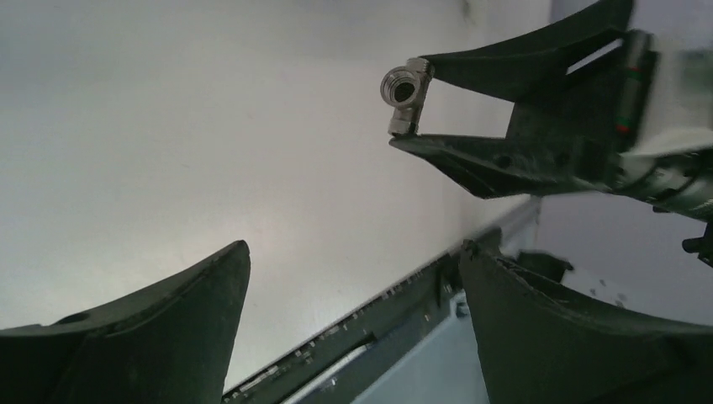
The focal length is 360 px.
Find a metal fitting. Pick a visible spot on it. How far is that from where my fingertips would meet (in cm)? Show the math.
Where the fingertips would meet: at (354, 246), depth ≈ 14.9 cm
Metal fitting: at (407, 79), depth ≈ 22.2 cm
Forward = object depth - fingertip depth = 22.2 - 14.9 = 7.3 cm
Right of the fingertips ≈ 3.2 cm
Down from the fingertips ≈ -9.4 cm
Straight-line distance = √(forward² + right² + down²) = √(7.3² + 3.2² + (-9.4)²) = 12.3 cm
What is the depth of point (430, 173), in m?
0.469
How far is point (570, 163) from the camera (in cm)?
16.8
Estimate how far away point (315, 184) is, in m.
0.336
